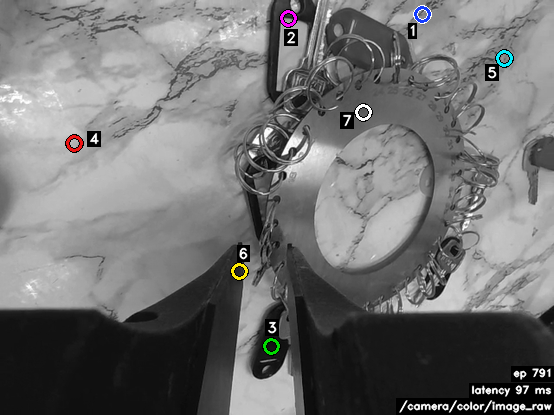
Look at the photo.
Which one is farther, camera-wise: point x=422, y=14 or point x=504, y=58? Point x=504, y=58
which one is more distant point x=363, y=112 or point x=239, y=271 Point x=363, y=112
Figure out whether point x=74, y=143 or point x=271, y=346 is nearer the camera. Point x=74, y=143
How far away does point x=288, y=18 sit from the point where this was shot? 5.7 inches
